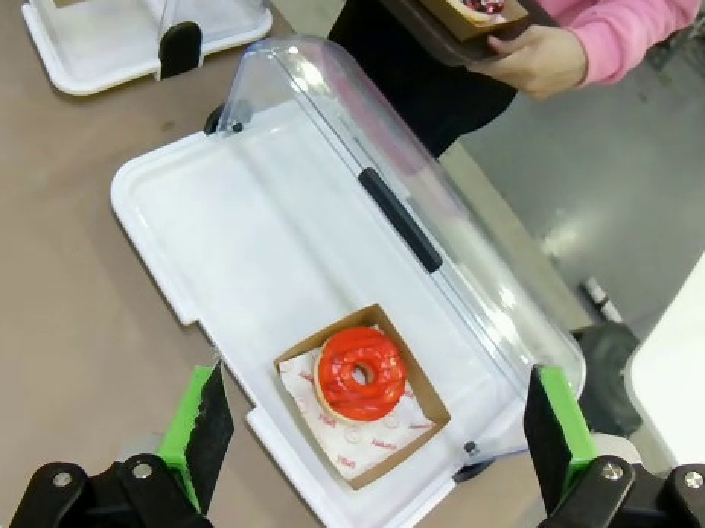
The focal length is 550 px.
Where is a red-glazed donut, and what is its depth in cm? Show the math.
Location: (363, 350)
Edges: (360, 327), (360, 420)
Size in pixels = 420 - 327 = 93 px
Actual size: about 9.1 cm
Depth = focal length * actual size / size in pixels = 550 * 9.1 / 93 = 53.8 cm
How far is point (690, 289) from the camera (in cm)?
86.4
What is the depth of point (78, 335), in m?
0.462
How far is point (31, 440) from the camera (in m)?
0.402
